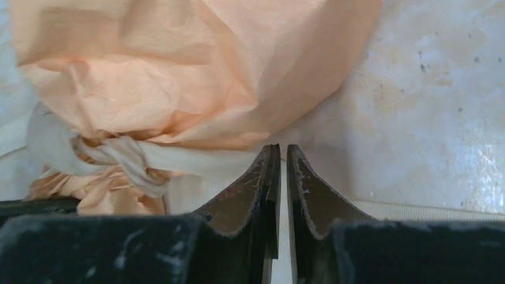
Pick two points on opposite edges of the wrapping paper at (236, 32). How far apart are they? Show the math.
Actual size ≈ 14.8 cm
Endpoints: (12, 32), (369, 32)
Apparent size = 369 - 12 = 357 px
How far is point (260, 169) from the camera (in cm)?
11.0
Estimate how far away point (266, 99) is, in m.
0.14
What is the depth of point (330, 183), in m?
0.18
